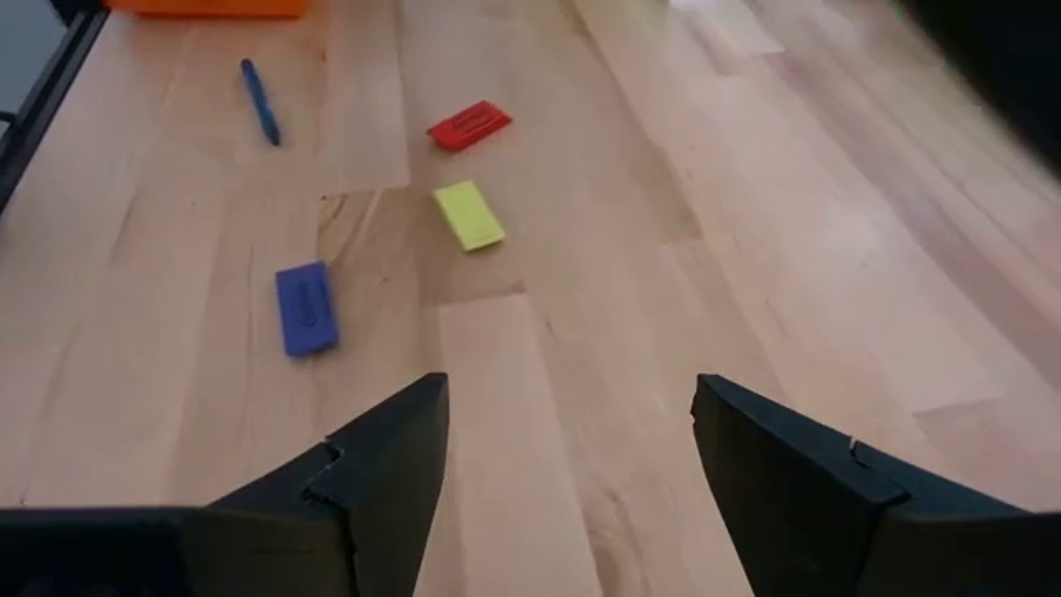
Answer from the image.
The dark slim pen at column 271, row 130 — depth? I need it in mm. Estimated at 298 mm.
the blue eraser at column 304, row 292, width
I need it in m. Somewhere near 0.02 m.
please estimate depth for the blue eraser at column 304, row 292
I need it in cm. Roughly 23 cm.
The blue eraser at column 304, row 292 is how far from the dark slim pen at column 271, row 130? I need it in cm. Around 12 cm, point to point.
